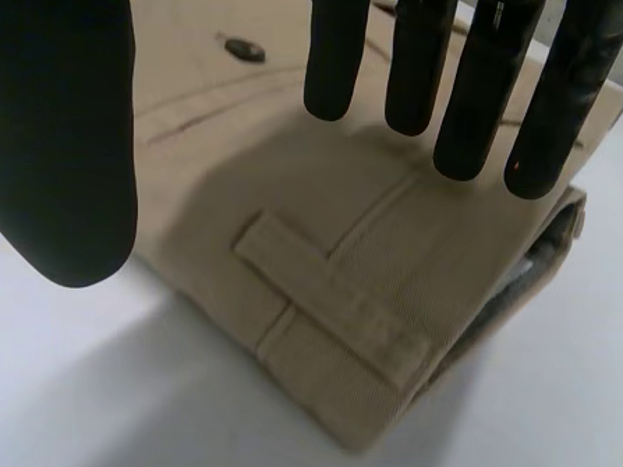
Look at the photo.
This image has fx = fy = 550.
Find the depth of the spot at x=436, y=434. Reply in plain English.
The camera is separated from the spot at x=436, y=434 by 178 millimeters.
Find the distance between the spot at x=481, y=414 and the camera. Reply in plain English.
The depth of the spot at x=481, y=414 is 191 millimeters.
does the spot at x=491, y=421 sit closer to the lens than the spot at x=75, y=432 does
nope
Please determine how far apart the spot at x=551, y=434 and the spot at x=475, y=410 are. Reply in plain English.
The distance separating the spot at x=551, y=434 and the spot at x=475, y=410 is roughly 33 millimeters.
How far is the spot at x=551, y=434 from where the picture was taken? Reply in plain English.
The camera is separated from the spot at x=551, y=434 by 198 millimeters.
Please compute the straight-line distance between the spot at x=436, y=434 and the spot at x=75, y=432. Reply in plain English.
Taking depth into account, the spot at x=436, y=434 and the spot at x=75, y=432 are 109 millimeters apart.
